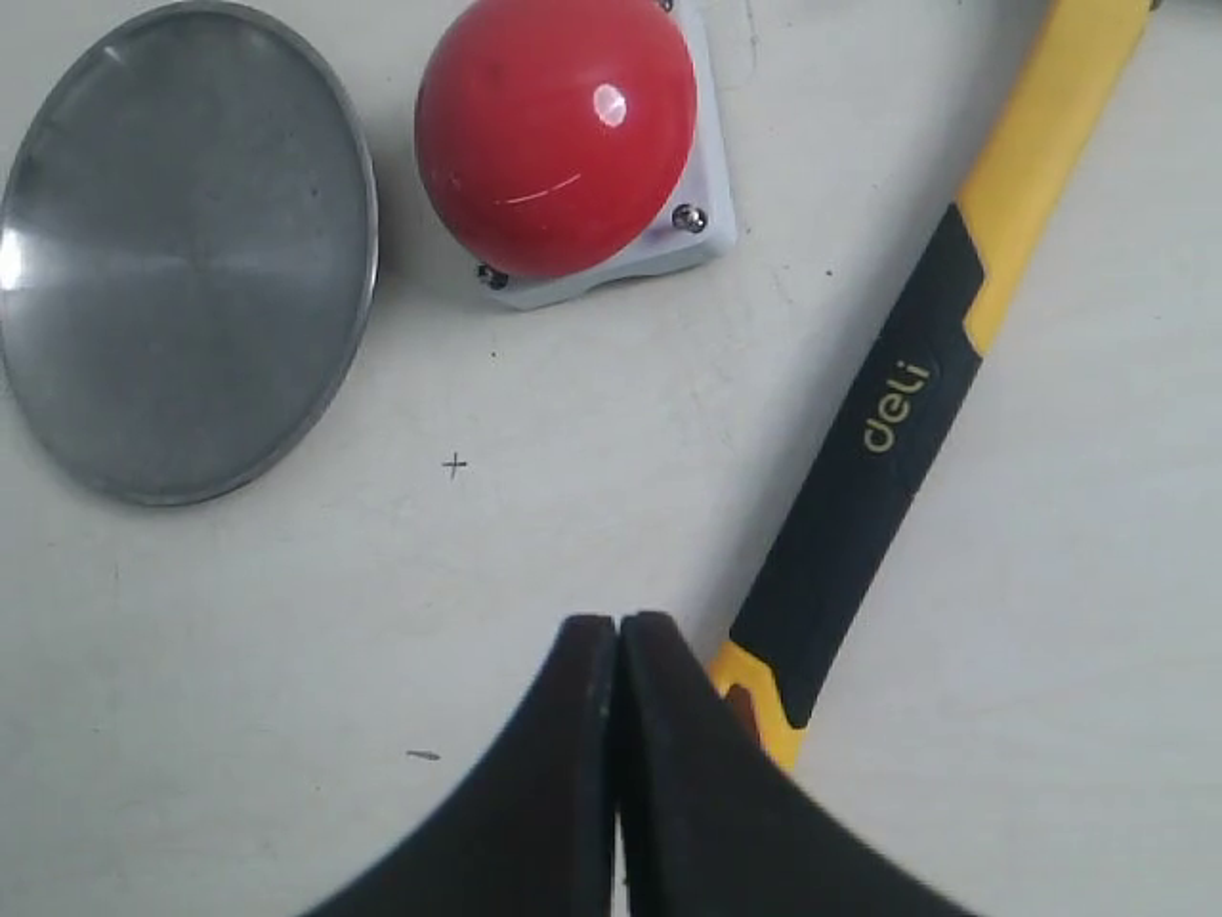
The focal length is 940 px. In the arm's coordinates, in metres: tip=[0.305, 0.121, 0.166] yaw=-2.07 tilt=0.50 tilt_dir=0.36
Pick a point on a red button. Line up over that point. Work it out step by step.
Red button: pixel (558, 104)
Going straight down, the gripper lands at: (821, 526)
Error right in the image ≈ -0.067 m
Error up in the image ≈ 0.115 m
Image right, in the arm's axes = (cos(yaw), sin(yaw)) = (cos(-2.07), sin(-2.07)) = (-0.479, -0.878)
Image up, in the arm's axes = (-sin(yaw), cos(yaw)) = (0.878, -0.479)
Move = error right × image right + error up × image up = -0.067 × (-0.479, -0.878) + 0.115 × (0.878, -0.479) = (0.133, 0.004) m
Goal = tip + move = (0.305, 0.121) + (0.133, 0.004) = (0.438, 0.125) m
Distance to move = √(0.133² + 0.004²) = 0.133 m
Lined up before moving (within 0.02 m)? 0.133 ≥ 0.02, so no
